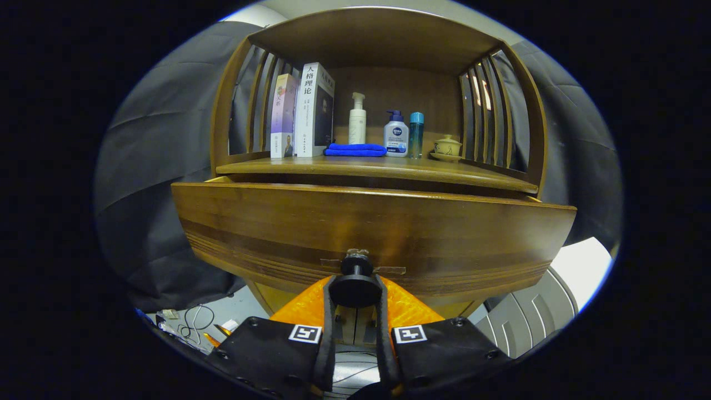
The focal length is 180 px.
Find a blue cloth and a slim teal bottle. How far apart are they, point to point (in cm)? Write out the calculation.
Blue cloth: pixel (351, 150), depth: about 37.7 cm
Slim teal bottle: pixel (415, 117), depth: about 38.9 cm
Difference in the image plane: about 19.6 cm
Depth difference = 38.9 - 37.7 = 1.2 cm
Straight-line distance = sqrt(difference in the image plane^2 + depth difference^2) = sqrt(19.6^2 + 1.2^2) = 19.6 cm
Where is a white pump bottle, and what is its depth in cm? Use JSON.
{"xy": [356, 121], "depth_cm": 41.1}
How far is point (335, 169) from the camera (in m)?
0.215
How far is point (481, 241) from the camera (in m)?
0.135
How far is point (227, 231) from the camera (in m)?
0.164
